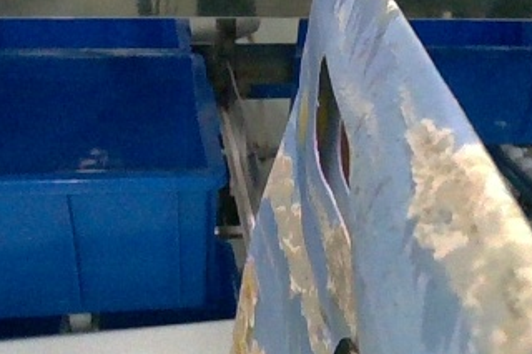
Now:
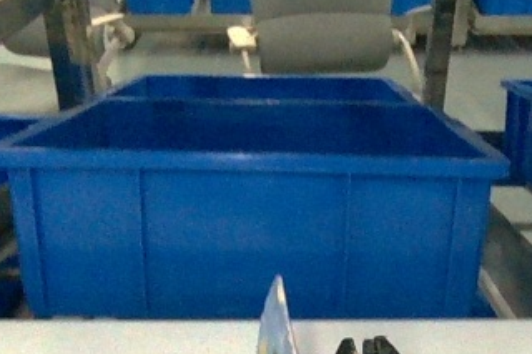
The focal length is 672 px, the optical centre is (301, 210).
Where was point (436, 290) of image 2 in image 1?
[164, 282]
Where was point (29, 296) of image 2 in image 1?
out of view
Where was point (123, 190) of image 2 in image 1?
out of view
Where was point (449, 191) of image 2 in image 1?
[163, 202]
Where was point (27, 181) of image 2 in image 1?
out of view
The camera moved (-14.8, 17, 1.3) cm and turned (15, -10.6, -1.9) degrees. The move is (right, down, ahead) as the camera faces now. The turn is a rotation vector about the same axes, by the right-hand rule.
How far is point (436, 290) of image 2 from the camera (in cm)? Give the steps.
Same point in image 1: (164, 282)
Lens distortion: small
Without the rotation = (164, 282) rotated by (-15, 10.6, 1.9) degrees = (281, 463)
Disparity in y = 463 − 290 = 173 px
Pixels from centre = 463 − 210 = 253 px
Depth = (focal length × move down − pixels from centre × move ahead) ÷ disparity = (672 × 17 − 253 × 1.3) ÷ 173 = (11424 − 328.9) ÷ 173 = 11095.1 ÷ 173 = 64.1 cm
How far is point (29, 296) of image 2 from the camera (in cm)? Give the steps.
Same point in image 1: out of view, so can't triangulate
Depth ≈ 63.1 cm
